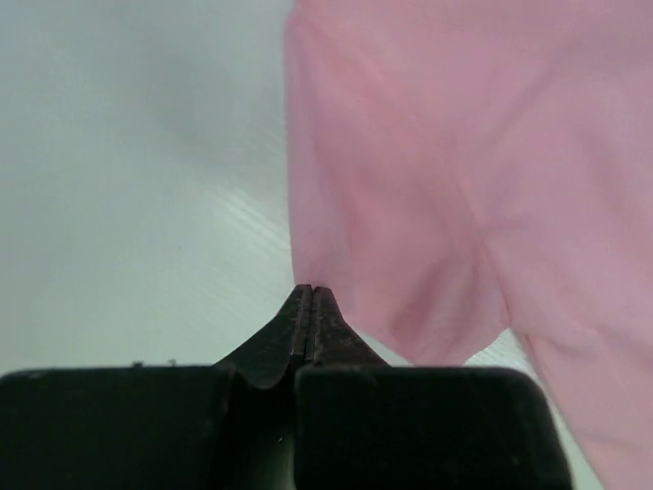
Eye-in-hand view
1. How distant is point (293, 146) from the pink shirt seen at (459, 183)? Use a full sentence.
The pink shirt seen at (459, 183) and point (293, 146) are 8.4 cm apart.
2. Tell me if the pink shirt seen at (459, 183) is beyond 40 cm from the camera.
No.
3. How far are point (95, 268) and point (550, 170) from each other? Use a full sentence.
Measured point to point, point (95, 268) and point (550, 170) are 25.5 cm apart.
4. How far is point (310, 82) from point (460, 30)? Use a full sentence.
A straight line from point (310, 82) to point (460, 30) would be 7.0 cm long.
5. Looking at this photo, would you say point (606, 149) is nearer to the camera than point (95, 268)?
Yes.
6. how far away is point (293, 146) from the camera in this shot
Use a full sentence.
In this image, the depth of point (293, 146) is roughly 20.0 cm.
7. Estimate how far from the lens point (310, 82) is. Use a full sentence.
Seen from the camera, point (310, 82) lies at a depth of 19.0 cm.
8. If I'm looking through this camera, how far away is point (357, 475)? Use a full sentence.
Measured from the camera, point (357, 475) is 3.3 cm away.
